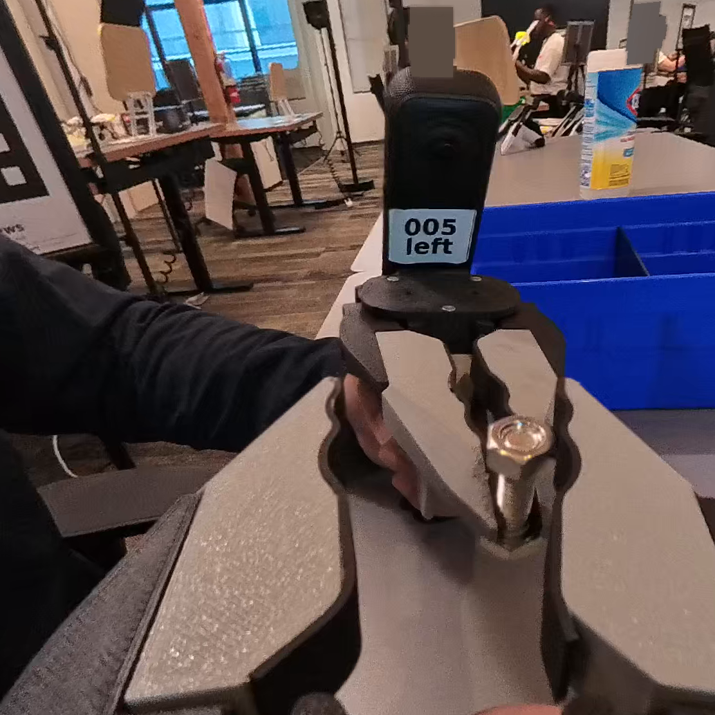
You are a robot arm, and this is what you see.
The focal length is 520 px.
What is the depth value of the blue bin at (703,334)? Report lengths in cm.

~29.2 cm

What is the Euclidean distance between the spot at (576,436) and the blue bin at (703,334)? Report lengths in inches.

~10.2 in

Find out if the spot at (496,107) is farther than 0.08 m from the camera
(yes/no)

Yes

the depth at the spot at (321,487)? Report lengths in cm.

~9.4 cm

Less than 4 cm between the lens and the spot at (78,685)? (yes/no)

No

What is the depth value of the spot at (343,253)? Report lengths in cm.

~372.6 cm

